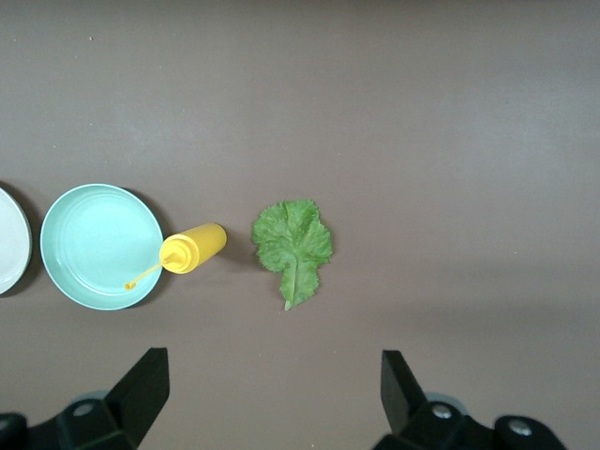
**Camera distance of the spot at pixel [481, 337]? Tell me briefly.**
Looks like 56 cm.

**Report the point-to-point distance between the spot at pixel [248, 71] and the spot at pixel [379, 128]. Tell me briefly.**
That's roughly 21 cm.

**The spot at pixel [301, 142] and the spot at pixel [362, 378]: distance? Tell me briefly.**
About 38 cm.

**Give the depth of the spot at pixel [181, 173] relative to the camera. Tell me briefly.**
Estimated at 56 cm.

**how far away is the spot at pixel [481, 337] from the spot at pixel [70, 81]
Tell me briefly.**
About 75 cm apart.

